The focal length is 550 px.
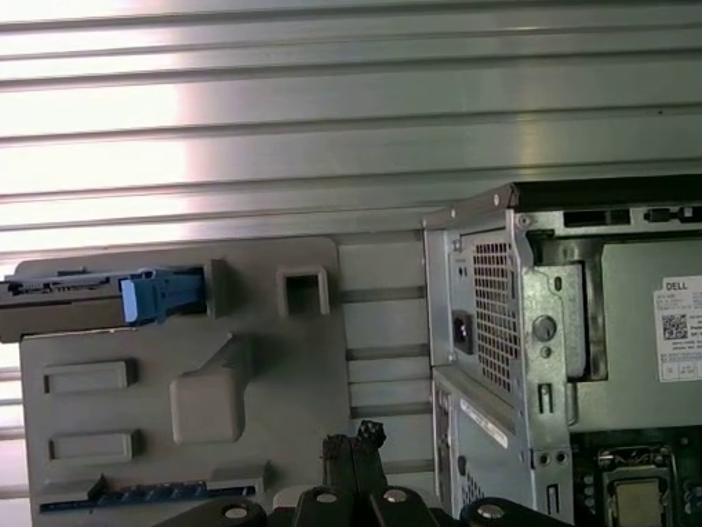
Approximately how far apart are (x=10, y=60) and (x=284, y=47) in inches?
7.55

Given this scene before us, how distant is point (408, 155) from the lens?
0.381 metres

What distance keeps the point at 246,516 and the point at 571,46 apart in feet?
1.290

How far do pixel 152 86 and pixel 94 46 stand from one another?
5.0cm

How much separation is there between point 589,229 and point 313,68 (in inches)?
9.15

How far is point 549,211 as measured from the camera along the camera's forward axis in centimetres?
21.6

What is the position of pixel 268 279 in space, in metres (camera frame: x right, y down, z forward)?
(-0.056, 0.011, 0.368)

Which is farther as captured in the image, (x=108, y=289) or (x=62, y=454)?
(x=62, y=454)

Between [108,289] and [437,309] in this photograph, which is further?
[437,309]

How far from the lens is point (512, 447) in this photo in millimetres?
228

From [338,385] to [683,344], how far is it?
0.208 m

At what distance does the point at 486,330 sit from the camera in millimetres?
301

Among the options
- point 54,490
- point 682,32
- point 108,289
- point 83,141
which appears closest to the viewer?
point 108,289

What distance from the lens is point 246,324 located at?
0.366m

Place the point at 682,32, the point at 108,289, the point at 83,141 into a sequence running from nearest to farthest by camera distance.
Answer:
the point at 108,289, the point at 83,141, the point at 682,32

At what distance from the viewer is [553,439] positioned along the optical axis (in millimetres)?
213

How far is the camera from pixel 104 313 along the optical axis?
21.4 cm

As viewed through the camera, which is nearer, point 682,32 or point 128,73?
point 128,73

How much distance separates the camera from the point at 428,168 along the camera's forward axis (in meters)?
0.382

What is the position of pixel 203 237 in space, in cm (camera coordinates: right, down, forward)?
(-10.2, -1.8, 37.0)

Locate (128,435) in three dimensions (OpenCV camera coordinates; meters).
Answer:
(-0.144, 0.112, 0.348)

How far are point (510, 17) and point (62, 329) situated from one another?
351 mm

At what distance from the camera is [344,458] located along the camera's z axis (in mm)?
151
